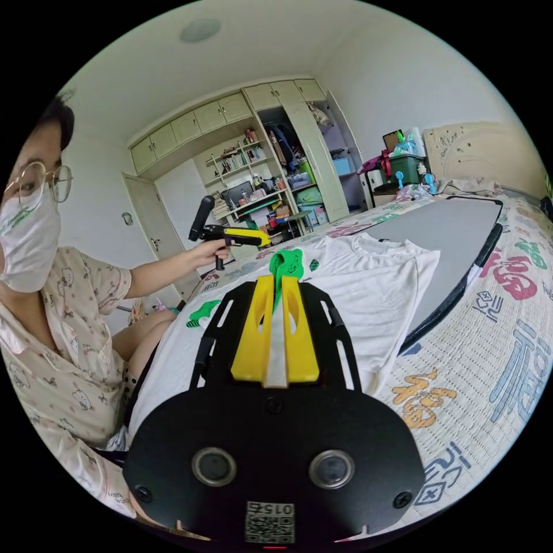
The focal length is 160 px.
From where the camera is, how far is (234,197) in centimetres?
251.8

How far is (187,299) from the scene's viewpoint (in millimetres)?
2542

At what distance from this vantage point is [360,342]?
19.2 centimetres

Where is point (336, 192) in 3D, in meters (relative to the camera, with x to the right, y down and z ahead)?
(0.989, -1.443, 2.331)

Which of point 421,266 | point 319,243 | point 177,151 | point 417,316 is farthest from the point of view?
point 177,151

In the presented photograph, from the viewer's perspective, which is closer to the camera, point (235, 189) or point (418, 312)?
point (418, 312)

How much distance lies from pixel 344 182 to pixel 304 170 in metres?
0.766

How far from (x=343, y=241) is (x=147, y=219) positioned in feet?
9.831

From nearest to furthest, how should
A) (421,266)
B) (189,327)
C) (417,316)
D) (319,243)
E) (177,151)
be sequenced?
(417,316)
(421,266)
(189,327)
(319,243)
(177,151)

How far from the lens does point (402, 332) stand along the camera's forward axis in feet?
0.551

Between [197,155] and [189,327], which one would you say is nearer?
[189,327]

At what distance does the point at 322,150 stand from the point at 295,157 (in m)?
0.457

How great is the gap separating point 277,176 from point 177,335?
277.0cm

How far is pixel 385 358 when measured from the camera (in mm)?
149

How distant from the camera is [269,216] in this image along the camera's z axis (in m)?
2.698

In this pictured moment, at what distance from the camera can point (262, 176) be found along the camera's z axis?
259.8 cm

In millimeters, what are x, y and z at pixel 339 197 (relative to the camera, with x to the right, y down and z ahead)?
(1046, -1380, 2366)

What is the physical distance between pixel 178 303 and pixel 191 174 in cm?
241.1

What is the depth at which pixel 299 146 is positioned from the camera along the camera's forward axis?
208.4 centimetres

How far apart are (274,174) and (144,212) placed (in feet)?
7.703

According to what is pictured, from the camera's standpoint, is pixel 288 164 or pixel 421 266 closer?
pixel 421 266

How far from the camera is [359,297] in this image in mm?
269

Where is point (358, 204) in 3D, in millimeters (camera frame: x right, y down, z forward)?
(1515, -1418, 2596)
